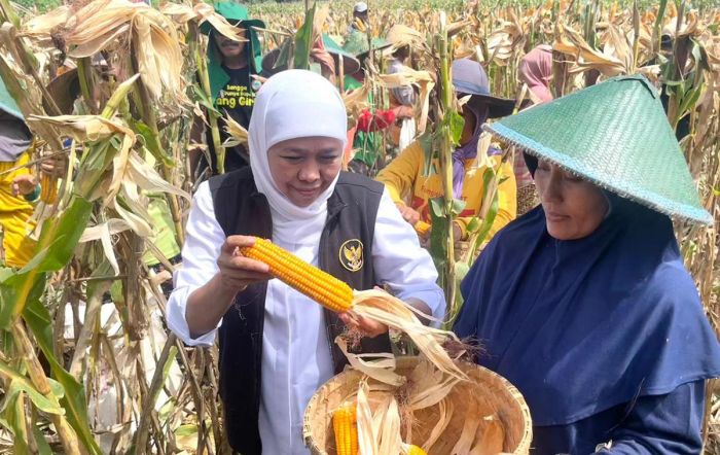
1. Measure the corn husk seen at (407, 325) for me, longest side. Give it in m.
0.27
2. Tell me how long the green conical straw hat seen at (611, 144) is, end to end. Give it in m.
0.41
3. need width of the corn stalk seen at (444, 171)
Give it in m.
0.03
4. Which is closer to the camera if you compare the green conical straw hat seen at (611, 144) and the corn stalk seen at (444, 171)?
green conical straw hat
5. If I'm looking through this camera, how far away is the corn husk seen at (407, 325), in m?
1.75
